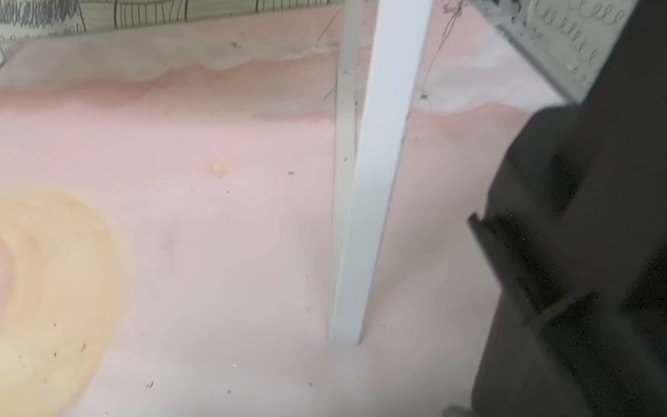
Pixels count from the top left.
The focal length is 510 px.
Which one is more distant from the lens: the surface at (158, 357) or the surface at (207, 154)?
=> The surface at (207, 154).
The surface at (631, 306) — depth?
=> Roughly 10.8 cm.
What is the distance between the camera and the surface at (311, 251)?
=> Roughly 26.2 cm.
